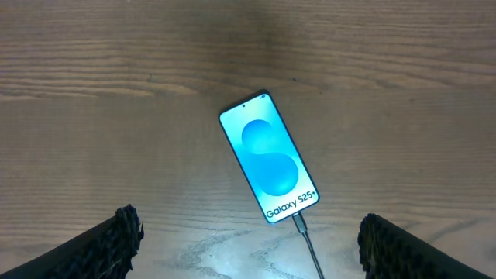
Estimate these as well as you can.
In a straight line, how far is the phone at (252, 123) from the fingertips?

About 23.8cm.

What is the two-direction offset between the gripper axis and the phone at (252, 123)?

Right 0.3cm, down 5.3cm.

